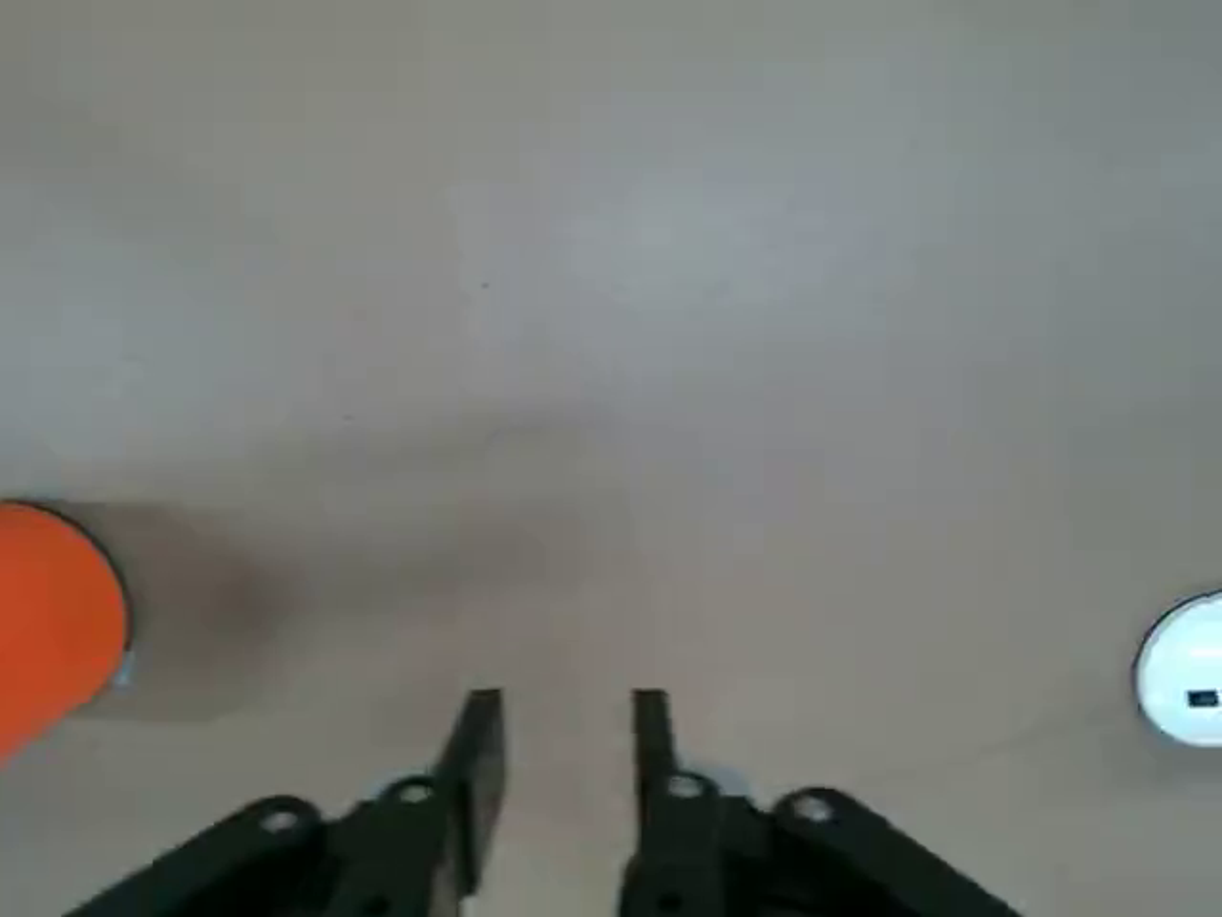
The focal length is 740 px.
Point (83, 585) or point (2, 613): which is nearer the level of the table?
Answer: point (83, 585)
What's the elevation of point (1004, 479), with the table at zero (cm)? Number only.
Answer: 0.0
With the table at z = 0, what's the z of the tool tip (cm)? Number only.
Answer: 44.3
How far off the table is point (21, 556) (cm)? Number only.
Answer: 7.0
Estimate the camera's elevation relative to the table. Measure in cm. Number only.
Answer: 58.7
